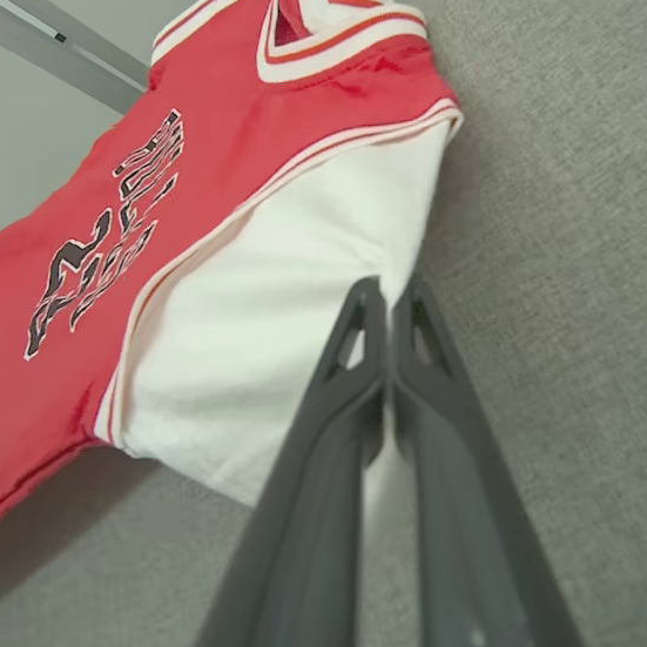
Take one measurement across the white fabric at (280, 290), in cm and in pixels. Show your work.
True span ≈ 10.6 cm
Edges: (161, 460), (386, 142)
Span in the image = sqrt((386 - 161)^2 + (460 - 142)^2) = 390 px
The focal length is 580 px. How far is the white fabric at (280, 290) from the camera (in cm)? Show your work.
Depth = focal length * true span / span in the image = 580 * 10.6 / 390 = 15.8 cm
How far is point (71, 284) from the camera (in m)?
0.321
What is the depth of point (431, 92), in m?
0.185
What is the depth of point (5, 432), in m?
0.285
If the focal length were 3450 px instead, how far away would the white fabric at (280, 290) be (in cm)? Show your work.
Depth = focal length * true span / span in the image = 3450 * 10.6 / 390 = 93.8 cm
